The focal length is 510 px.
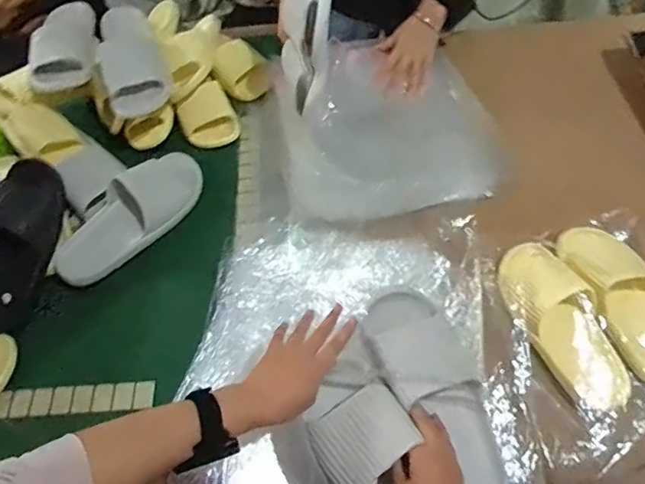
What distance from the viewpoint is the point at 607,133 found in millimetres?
978

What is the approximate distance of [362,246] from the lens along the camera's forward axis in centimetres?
80.2

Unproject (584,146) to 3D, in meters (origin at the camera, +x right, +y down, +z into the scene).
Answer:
(0.512, -0.187, 1.008)

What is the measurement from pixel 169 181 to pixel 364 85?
1.344 feet

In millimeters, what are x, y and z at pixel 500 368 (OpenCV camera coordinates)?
(242, 172, 699)

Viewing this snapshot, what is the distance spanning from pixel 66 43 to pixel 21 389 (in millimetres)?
590

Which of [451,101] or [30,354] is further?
[451,101]

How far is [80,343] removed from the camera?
0.76m

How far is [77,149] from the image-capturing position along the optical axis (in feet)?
2.90

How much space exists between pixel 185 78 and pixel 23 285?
1.437 ft

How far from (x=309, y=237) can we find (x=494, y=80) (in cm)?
58.3

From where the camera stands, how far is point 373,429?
0.55 meters

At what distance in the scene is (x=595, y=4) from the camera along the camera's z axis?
1301mm

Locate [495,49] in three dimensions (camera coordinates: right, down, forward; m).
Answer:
(0.366, -0.408, 1.090)

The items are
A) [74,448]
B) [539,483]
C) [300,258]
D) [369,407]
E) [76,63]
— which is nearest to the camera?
[74,448]

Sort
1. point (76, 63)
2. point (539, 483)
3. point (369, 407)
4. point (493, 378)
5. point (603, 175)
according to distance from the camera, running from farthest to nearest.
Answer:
point (603, 175) → point (76, 63) → point (493, 378) → point (539, 483) → point (369, 407)

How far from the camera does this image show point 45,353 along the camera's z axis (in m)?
0.76

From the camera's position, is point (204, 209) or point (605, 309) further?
point (204, 209)

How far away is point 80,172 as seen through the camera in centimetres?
85.3

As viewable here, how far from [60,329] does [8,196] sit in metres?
0.22

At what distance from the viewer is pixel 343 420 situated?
56.3 centimetres

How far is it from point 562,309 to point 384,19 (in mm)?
612

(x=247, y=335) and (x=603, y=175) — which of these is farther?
(x=603, y=175)
